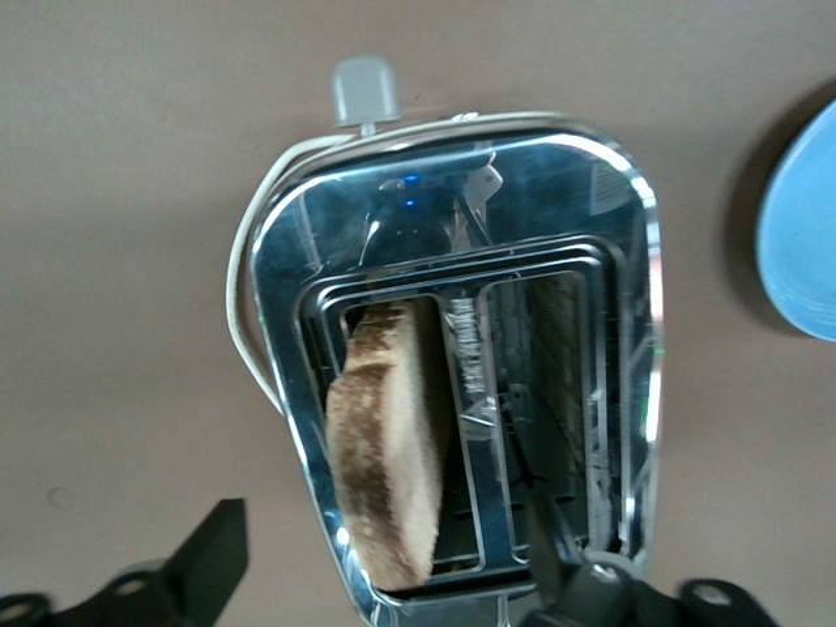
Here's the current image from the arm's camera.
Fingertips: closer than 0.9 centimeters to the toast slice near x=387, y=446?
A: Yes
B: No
B
